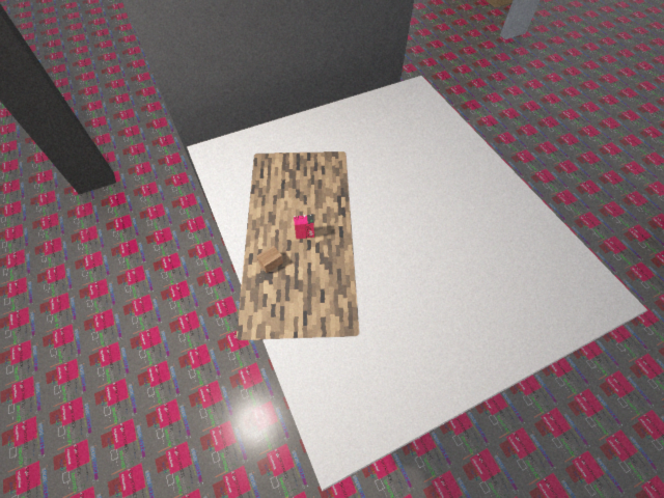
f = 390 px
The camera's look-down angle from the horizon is 58°.
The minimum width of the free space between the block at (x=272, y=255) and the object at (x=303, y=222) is 6 cm.
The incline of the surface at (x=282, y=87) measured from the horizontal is 90°.
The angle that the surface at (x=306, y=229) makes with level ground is 90°.
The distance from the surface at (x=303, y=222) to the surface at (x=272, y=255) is 10 cm.
